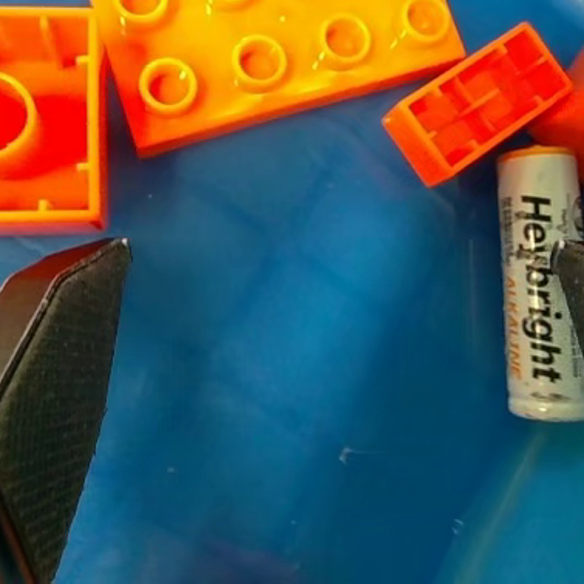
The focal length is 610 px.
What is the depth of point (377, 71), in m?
0.12
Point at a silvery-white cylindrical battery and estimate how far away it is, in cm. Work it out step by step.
Position in the image: (536, 283)
Endpoints: (533, 147), (552, 420)
Apparent size = sqrt((552 - 533)**2 + (420 - 147)**2) = 274 px
Physical size ~ 4.9 cm
Depth = focal length * physical size / apparent size = 610 * 4.9 / 274 = 10.9 cm
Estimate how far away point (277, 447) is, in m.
0.11
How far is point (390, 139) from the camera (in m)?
0.12
